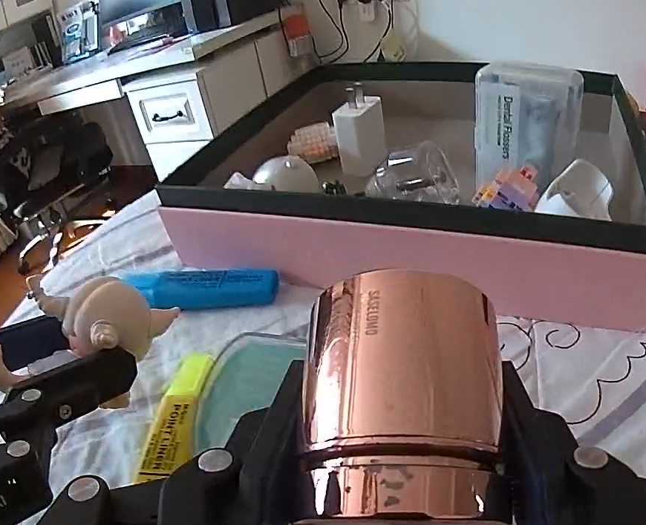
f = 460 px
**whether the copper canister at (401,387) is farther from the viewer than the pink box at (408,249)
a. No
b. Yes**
a

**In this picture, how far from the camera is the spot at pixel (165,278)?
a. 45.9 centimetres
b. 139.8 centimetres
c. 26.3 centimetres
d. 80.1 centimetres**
c

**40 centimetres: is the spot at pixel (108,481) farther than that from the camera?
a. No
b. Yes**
a

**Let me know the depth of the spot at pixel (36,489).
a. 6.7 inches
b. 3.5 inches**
b

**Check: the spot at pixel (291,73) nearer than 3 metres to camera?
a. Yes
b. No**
a

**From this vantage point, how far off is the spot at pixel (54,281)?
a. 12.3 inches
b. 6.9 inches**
a

